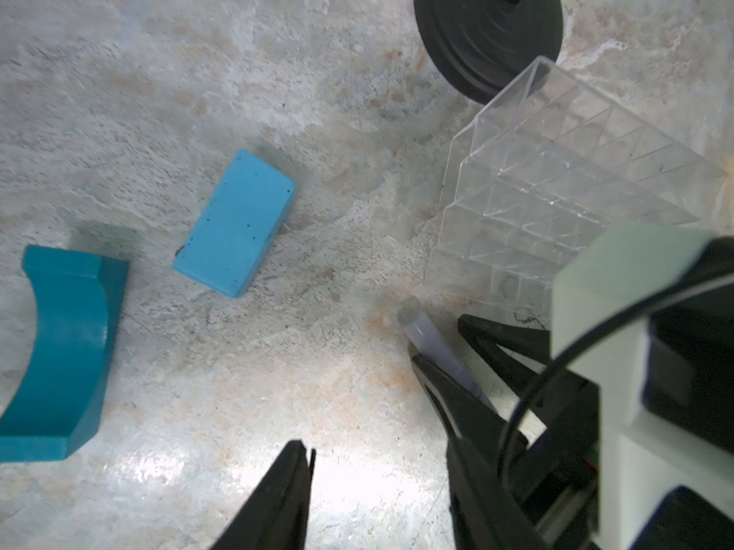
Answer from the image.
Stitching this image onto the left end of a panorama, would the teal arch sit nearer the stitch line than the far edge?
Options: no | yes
no
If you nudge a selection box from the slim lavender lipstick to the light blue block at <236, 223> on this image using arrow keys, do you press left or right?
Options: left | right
left
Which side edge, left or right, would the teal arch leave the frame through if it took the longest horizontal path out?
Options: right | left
right
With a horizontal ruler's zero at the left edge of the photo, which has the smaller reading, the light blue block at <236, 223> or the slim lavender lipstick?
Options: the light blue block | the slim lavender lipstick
the light blue block
